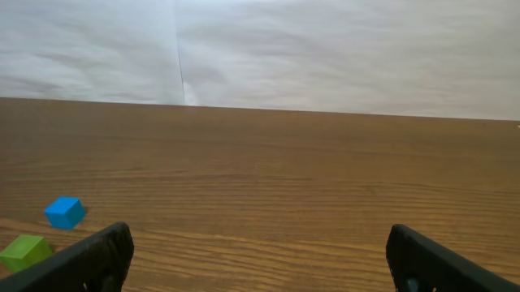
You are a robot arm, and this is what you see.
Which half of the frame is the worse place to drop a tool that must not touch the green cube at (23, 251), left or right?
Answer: left
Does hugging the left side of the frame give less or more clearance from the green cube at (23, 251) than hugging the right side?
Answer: less
